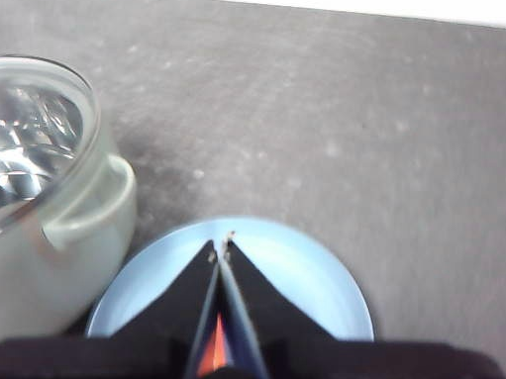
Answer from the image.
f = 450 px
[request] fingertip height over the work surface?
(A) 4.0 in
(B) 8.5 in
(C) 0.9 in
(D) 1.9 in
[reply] B
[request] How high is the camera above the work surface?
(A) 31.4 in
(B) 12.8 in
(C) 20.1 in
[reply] B
